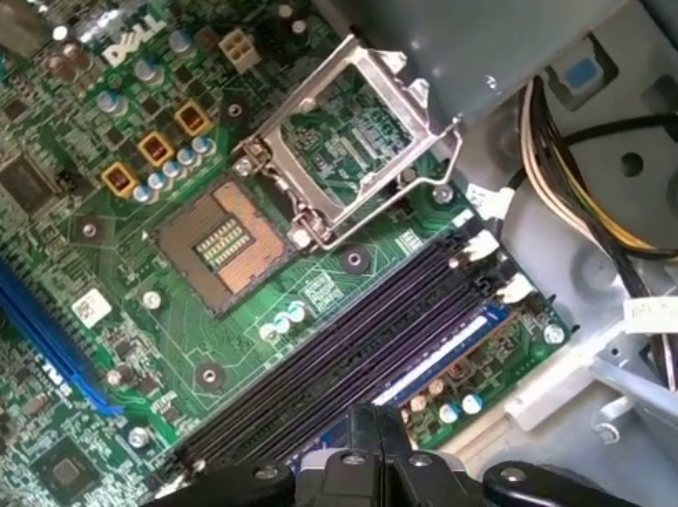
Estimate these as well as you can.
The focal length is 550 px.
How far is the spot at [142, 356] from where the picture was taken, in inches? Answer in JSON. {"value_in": 8.5}
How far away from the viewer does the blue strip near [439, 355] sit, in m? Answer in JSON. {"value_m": 0.191}
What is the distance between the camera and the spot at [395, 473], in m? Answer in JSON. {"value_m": 0.116}
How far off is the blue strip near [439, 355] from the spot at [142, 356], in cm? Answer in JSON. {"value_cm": 11.7}
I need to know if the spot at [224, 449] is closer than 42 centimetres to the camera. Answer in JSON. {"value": true}
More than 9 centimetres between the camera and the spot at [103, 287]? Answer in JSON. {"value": true}
